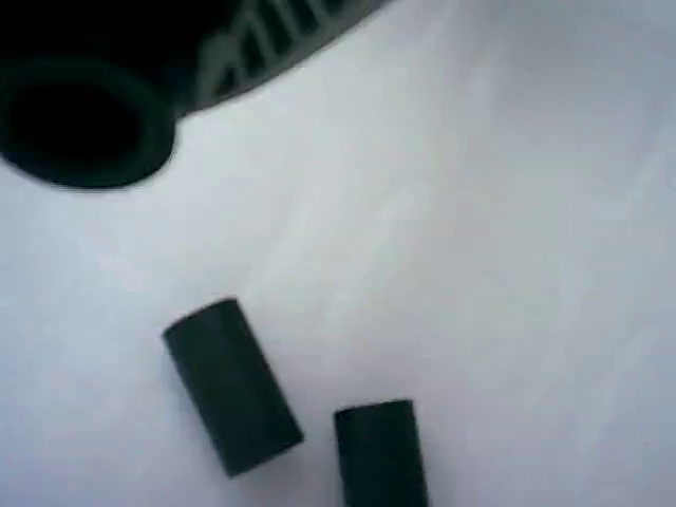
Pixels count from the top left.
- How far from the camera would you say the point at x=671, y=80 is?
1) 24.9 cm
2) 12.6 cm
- 1)
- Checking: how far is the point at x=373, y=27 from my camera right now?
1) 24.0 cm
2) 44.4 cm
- 1)
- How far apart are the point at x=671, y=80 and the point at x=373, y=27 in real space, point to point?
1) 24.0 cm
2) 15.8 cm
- 2)
